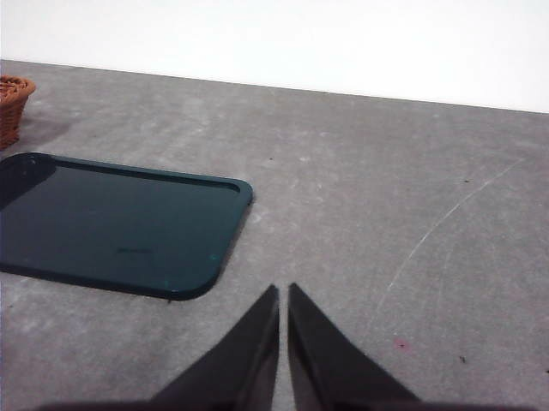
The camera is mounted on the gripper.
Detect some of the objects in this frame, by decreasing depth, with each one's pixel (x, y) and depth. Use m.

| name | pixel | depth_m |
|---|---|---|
| brown wicker basket | [15, 92] | 0.433 |
| dark green tray | [96, 224] | 0.333 |

